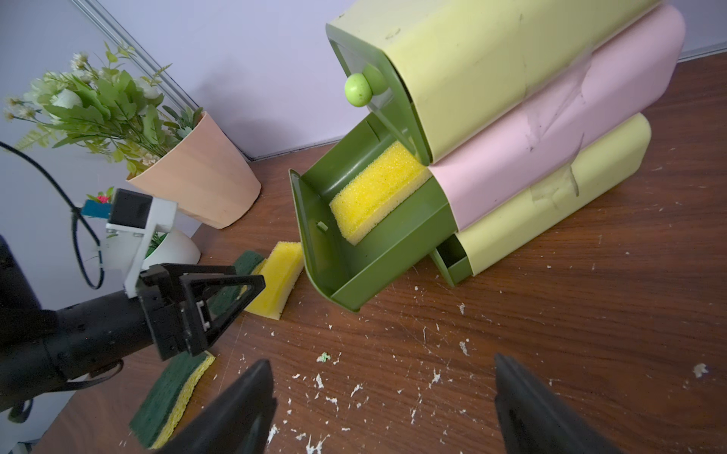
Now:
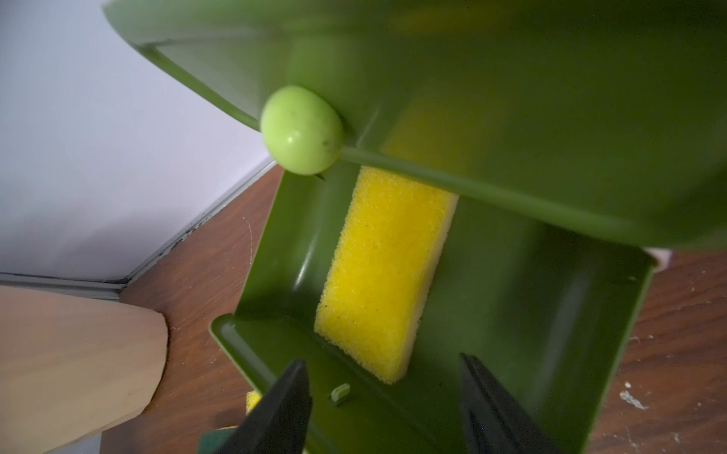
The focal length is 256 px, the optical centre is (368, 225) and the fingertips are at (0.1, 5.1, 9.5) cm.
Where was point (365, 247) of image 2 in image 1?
[373, 176]
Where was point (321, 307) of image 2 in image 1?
[338, 195]
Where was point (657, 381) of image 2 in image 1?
[483, 346]
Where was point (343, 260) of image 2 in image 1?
[361, 178]
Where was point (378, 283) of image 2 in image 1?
[367, 193]
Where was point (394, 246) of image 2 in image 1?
[384, 180]
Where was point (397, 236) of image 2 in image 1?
[389, 176]
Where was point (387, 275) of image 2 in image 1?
[373, 191]
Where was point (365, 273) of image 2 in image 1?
[366, 187]
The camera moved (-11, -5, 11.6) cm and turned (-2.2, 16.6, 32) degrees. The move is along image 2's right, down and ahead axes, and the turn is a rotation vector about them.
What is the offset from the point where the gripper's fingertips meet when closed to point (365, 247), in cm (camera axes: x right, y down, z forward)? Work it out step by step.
In image 1: (373, 176)
Lens distortion: small
Without the rotation = (373, 176) rotated by (2.2, -16.6, -32) degrees = (269, 190)
Parallax in x = 269 − 365 = -96 px
Pixels from centre = 269 − 368 = -99 px
Depth = (focal length × move right − pixels from centre × move ahead) / parallax = (256 × (-11) − (-99) × 11.6) / (-96) = (-2816 − (-1148.4)) / (-96) = -1667.6 / (-96) = 17.4 cm
Right of the camera = (x − centre x) × depth / focal length = (365 − 368) × 17.4 / 256 = -0.2 cm
Down from the camera = (y − centre y) × depth / focal length = (247 − 225) × 17.4 / 256 = 1.5 cm
From the fingertips = (right, down, depth) − fingertips = (-0.2, 1.5, 17.4) − (0.1, 5.1, 9.5) = (-0.3, -3.6, 7.9) cm
Between the fingers? no
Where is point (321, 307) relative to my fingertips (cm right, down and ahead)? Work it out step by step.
In image 1: (338, 195)
Lens distortion: small, but non-square pixels can throw off triangulation
Estimated depth ≈ 18.7 cm
Right of the camera ≈ -3.5 cm
Down from the camera ≈ 5.6 cm
From the fingertips = (right, down, depth) − fingertips = (-3.5, 5.6, 18.7) − (0.1, 5.1, 9.5) = (-3.6, 0.5, 9.2) cm
Between the fingers? no
